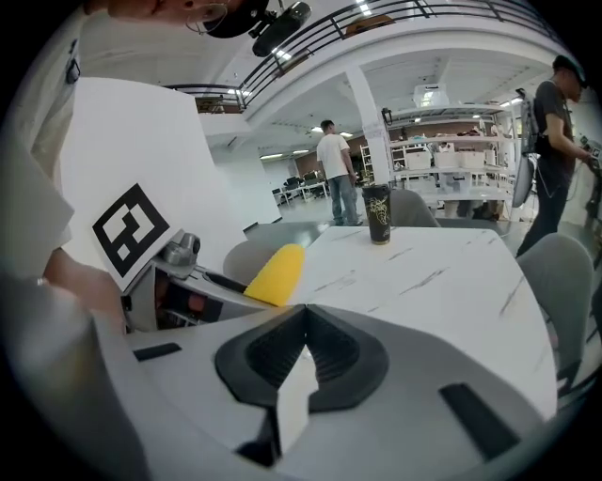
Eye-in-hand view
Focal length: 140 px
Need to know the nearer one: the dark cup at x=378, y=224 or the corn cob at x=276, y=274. The corn cob.
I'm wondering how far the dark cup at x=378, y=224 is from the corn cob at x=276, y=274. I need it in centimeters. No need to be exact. Approx. 38 centimeters.
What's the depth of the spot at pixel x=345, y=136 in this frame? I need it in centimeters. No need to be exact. Approx. 484 centimeters.
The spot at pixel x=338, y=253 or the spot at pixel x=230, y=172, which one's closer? The spot at pixel x=338, y=253.
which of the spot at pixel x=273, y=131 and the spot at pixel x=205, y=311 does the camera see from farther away The spot at pixel x=273, y=131.
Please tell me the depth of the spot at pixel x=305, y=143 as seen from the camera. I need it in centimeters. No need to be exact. Approx. 493 centimeters.
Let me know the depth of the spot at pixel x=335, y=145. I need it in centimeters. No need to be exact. Approx. 178 centimeters.
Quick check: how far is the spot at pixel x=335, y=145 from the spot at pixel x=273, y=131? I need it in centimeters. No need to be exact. Approx. 230 centimeters.
